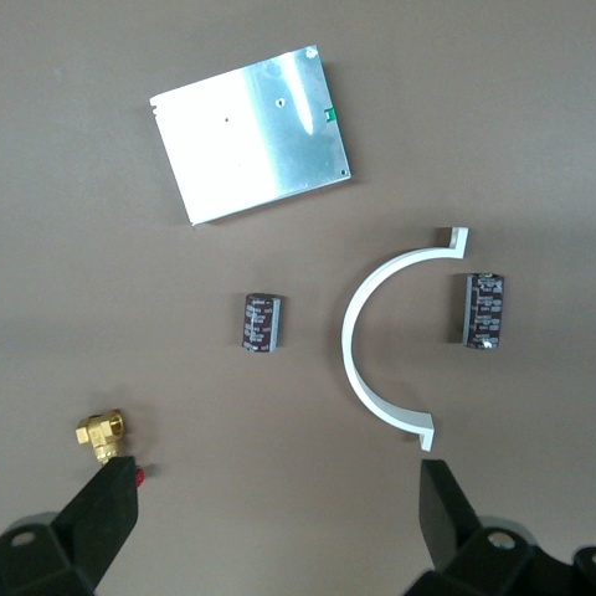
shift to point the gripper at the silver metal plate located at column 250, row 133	Left by 34 millimeters and up by 172 millimeters
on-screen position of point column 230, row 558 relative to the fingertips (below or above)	Below
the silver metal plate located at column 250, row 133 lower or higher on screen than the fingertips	Higher
